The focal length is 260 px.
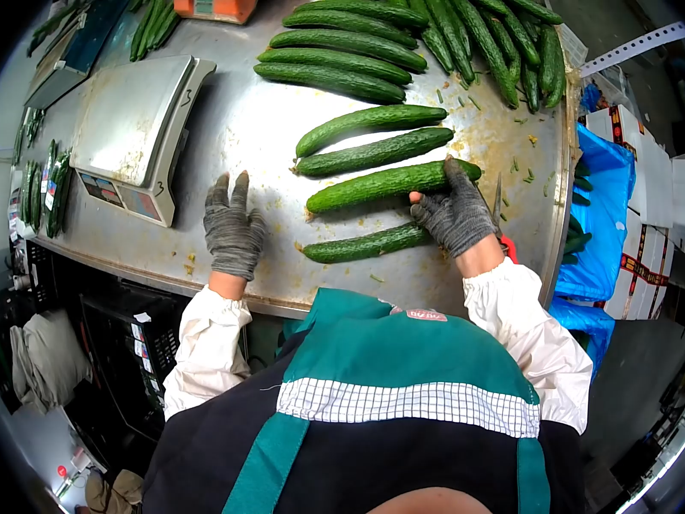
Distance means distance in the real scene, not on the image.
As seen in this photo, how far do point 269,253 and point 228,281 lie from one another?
0.131m

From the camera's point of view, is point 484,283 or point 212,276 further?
point 212,276

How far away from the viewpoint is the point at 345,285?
17.01 inches

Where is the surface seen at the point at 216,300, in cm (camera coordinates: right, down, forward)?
(-15.9, 5.4, 30.2)

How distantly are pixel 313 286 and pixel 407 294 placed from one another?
0.159m

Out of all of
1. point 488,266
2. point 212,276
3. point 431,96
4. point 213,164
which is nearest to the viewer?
point 488,266

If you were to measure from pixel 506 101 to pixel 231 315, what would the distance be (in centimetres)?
56.6

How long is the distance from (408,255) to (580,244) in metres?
0.682

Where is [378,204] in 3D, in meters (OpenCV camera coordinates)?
(0.056, -0.082, 0.406)

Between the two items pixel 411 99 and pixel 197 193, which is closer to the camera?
pixel 411 99

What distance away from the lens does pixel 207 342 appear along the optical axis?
0.971 ft

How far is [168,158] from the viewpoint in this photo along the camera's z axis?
0.340 meters

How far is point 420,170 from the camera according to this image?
308 mm

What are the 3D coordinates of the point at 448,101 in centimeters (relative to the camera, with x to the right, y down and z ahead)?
(17.7, -26.8, 36.6)

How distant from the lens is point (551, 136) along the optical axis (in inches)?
13.99

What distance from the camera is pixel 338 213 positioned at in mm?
413

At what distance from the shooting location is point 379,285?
430 mm

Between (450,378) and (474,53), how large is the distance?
0.524 m

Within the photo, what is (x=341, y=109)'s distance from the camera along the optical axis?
379 millimetres

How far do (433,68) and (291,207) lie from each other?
0.351 metres

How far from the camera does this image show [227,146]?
40.3 cm

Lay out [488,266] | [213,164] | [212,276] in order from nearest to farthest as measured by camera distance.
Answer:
[488,266]
[212,276]
[213,164]
